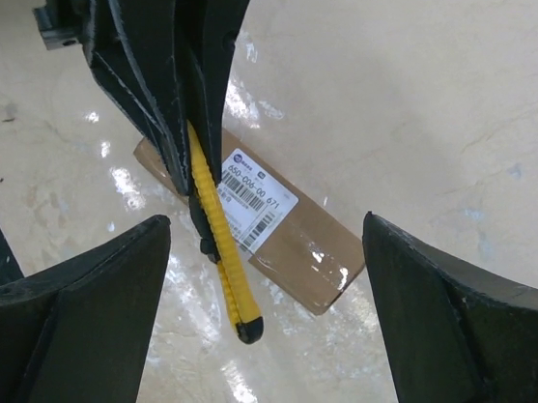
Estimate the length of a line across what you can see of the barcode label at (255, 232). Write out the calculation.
Actual span ≈ 4.0 cm
Endpoints: (243, 247), (273, 213)
Span in pixels = √((273 − 243)² + (247 − 213)²) = 45 px
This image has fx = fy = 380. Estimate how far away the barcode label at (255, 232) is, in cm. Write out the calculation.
Depth = focal length × actual span ÷ span in pixels = 380 × 4.0 ÷ 45 = 33.8 cm
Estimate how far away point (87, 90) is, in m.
0.44
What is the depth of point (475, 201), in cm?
41.5
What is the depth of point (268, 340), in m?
0.40
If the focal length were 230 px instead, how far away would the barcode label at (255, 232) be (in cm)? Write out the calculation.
Depth = focal length × actual span ÷ span in pixels = 230 × 4.0 ÷ 45 = 20.4 cm
